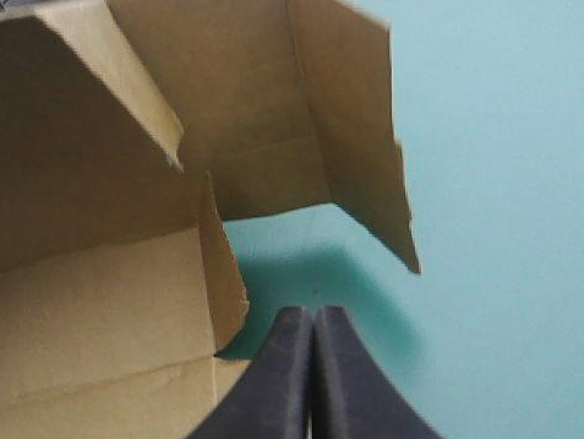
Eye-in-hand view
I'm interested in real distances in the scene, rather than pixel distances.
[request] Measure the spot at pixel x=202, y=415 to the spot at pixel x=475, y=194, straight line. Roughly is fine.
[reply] 250 mm or so.
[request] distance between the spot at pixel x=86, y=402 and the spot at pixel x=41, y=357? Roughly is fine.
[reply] ~51 mm
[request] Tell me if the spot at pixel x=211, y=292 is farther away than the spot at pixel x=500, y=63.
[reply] no
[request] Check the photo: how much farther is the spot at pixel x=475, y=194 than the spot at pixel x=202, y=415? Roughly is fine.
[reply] Roughly 62 mm farther from the camera.
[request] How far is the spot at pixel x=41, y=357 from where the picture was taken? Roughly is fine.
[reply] I'd estimate 430 mm.
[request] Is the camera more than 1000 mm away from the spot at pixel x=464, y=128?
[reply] no
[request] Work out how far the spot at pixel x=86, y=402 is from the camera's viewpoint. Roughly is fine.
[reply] Around 407 mm.
